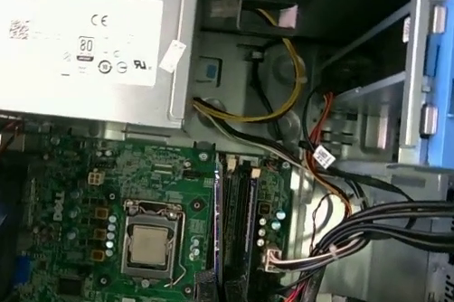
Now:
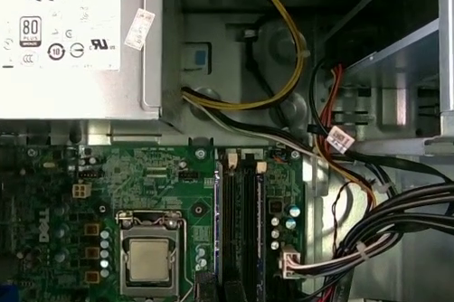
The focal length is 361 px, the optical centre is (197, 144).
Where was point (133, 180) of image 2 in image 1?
[142, 173]
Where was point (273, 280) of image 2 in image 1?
[256, 273]
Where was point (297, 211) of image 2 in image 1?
[282, 214]
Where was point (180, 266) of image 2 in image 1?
[176, 253]
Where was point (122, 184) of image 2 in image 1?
[132, 176]
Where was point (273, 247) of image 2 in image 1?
[259, 243]
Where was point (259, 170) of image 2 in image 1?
[253, 175]
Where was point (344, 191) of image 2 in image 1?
[325, 200]
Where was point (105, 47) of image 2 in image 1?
[144, 67]
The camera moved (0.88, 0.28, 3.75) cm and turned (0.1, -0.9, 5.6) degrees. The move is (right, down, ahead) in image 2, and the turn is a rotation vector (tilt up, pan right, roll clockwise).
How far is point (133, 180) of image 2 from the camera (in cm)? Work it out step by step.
Match in image 1: (142, 173)
Lens distortion: small
Corrected for the turn = (142, 173) rotated by (-0.1, 0.9, -5.6) degrees = (151, 179)
Disparity in x = 151 - 133 = 18 px
Pixels from centre = 151 - 197 = -46 px
Depth = (focal length * move right - pixels from centre * move ahead) / disparity = (361 * 0.88 - (-46) * 3.75) / 18 = (317.68 - (-172.5)) / 18 = 490.18 / 18 = 27.2 cm
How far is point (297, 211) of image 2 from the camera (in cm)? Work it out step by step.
Match in image 1: (282, 214)
Lens distortion: small
Corrected for the turn = (282, 214) rotated by (-0.1, 0.9, -5.6) degrees = (295, 206)
Disparity in y = 206 - 211 = -5 px, too small to triangulate
Estimated depth: about 26.8 cm
